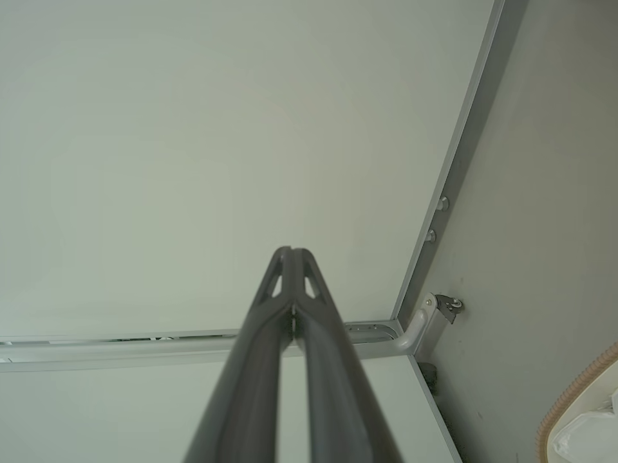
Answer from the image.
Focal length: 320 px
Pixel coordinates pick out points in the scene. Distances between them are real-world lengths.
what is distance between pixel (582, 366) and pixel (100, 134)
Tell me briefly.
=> Roughly 90 cm.
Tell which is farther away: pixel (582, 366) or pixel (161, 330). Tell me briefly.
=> The farther one is pixel (161, 330).
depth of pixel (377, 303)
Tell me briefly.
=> 95 cm, roughly.
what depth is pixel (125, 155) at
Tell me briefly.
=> Estimated at 58 cm.
